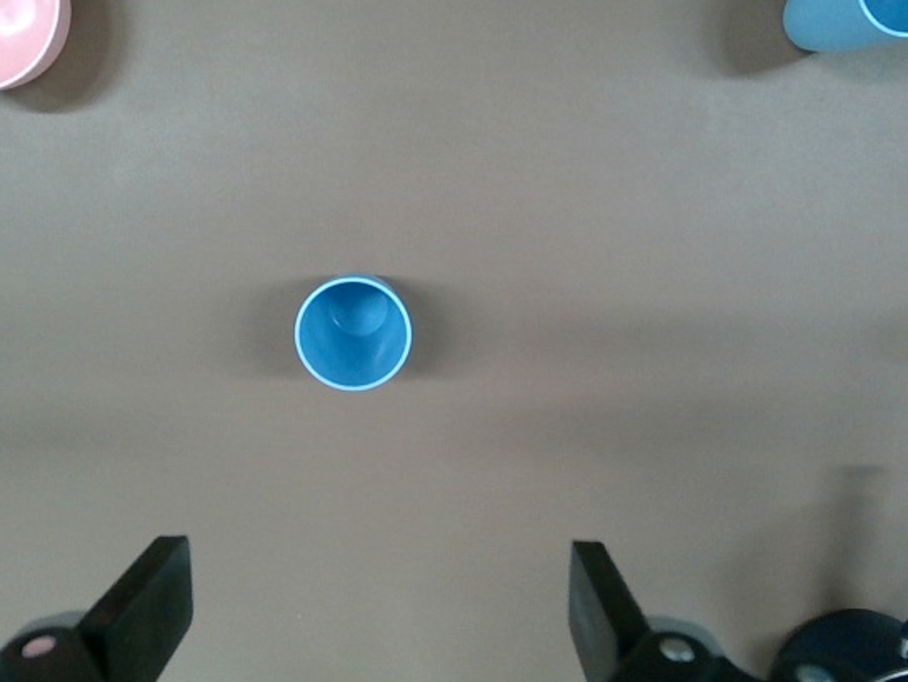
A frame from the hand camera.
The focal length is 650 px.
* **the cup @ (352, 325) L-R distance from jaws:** 0.049m to the left
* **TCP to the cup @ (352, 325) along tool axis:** 0.378m
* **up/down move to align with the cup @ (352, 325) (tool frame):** 0.012m up
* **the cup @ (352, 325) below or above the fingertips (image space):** above
